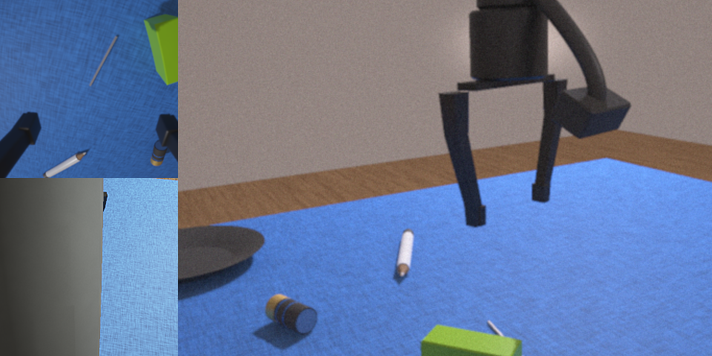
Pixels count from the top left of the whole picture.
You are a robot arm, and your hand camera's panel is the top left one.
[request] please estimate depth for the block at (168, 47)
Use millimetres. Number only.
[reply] 151
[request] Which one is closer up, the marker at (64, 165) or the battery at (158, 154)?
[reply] battery
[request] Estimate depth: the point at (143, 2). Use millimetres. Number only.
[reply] 169
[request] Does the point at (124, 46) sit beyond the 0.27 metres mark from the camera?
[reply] no
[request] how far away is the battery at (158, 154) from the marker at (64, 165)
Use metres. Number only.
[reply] 0.185
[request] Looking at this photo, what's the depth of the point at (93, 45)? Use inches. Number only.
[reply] 7.9
